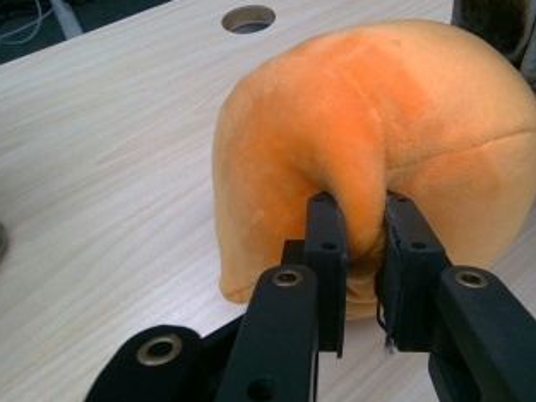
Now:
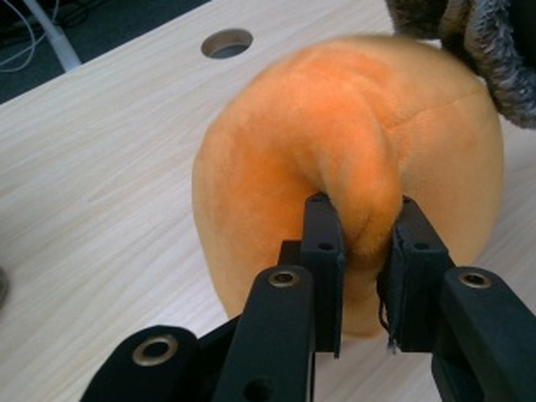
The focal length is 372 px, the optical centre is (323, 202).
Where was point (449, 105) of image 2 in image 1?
moved
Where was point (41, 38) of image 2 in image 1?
[48, 13]
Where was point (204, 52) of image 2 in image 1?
[225, 26]
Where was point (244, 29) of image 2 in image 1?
[266, 7]
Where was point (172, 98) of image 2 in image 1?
[189, 68]
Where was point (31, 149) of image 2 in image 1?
[39, 108]
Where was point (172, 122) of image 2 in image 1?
[188, 91]
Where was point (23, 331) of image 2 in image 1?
[20, 289]
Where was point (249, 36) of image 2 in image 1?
[271, 14]
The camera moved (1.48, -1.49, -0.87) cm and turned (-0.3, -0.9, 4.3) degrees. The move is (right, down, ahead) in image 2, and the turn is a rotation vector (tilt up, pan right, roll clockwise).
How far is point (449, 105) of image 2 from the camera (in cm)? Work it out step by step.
Match in image 1: it moved, so can't triangulate
Depth by eye ≈ 10.1 cm
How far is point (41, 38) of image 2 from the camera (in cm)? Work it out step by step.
Match in image 1: (48, 13)
Lens distortion: small
Without the rotation = (48, 13) rotated by (0.3, 0.9, -4.3) degrees = (43, 34)
Shift in y = 34 − 38 = -4 px, too small to triangulate
Depth by eye ≈ 163.9 cm
